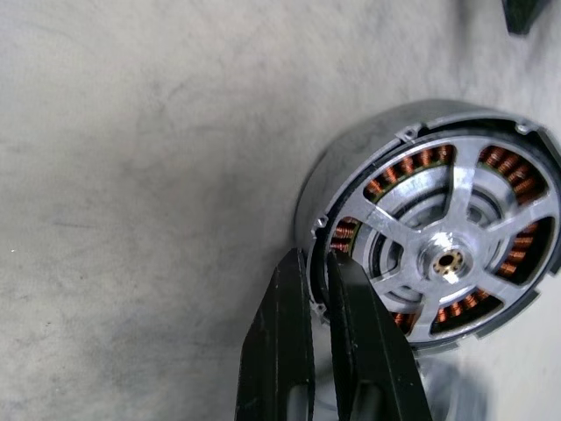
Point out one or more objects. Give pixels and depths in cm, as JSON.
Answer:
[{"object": "rotor", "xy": [457, 254], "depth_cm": 10.3}, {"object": "housing", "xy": [350, 175], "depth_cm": 9.0}]

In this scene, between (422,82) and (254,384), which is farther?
(422,82)

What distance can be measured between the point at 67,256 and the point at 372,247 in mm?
84

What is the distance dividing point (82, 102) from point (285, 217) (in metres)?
0.064

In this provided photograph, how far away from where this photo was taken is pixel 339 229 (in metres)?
0.098

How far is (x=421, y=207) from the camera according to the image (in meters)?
0.099

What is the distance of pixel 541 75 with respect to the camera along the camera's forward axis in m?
0.157

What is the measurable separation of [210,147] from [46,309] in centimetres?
6.1

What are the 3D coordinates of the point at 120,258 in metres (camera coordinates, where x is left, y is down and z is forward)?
(0.043, 0.013, 0.095)

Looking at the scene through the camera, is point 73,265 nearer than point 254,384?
No

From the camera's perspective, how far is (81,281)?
0.304 feet

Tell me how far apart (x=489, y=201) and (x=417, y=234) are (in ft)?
0.082

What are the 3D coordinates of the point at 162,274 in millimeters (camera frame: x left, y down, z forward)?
(33, 19, 100)

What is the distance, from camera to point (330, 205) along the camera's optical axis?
0.302 feet

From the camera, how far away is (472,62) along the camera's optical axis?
134 millimetres

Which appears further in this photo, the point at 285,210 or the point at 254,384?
the point at 285,210

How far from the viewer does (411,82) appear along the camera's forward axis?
0.123 m

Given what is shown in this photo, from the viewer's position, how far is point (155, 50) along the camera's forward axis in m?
0.084
